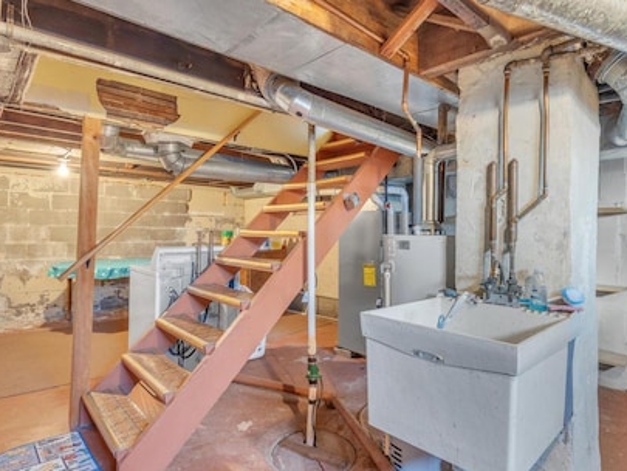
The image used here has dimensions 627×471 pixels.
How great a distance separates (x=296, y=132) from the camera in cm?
386

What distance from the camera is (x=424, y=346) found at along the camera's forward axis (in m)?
1.29

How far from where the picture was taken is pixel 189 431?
2.08m

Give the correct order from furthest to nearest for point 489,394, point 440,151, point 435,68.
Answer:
1. point 440,151
2. point 435,68
3. point 489,394

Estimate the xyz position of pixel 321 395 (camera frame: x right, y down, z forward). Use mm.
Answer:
(69, 1228, 3029)

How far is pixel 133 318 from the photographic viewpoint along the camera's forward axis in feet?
12.0

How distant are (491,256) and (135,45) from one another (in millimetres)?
1934

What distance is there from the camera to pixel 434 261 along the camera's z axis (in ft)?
9.51

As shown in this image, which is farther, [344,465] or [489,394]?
[344,465]

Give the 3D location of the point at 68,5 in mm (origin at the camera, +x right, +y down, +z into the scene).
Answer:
(-1036, -979, 1794)

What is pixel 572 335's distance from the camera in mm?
1458

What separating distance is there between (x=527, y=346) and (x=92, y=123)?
2709 mm

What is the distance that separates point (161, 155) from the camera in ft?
12.6

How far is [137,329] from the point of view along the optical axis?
11.8 feet

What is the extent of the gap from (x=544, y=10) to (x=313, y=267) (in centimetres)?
174

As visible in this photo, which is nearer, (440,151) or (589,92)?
(589,92)

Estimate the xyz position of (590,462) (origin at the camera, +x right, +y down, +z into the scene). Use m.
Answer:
(1.21, 0.99, 1.65)

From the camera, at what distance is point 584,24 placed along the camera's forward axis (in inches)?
42.5

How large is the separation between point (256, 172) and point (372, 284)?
68.7 inches

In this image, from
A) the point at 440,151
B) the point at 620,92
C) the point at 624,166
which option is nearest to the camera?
the point at 620,92

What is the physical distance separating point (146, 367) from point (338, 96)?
6.80 feet

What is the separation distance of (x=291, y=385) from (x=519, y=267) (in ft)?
7.15

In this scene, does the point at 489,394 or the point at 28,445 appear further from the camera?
the point at 28,445
